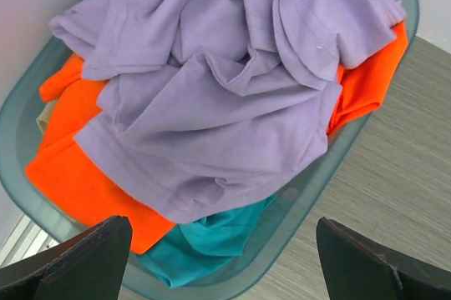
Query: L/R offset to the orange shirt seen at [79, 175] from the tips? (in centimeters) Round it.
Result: I'd say 10 cm left.
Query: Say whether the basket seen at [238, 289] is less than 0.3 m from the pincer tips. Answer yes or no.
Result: Yes
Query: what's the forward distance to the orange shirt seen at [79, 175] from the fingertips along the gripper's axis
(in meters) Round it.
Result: Close to 0.07 m.
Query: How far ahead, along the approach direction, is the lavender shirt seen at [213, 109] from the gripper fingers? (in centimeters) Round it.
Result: The lavender shirt seen at [213, 109]: 7 cm.
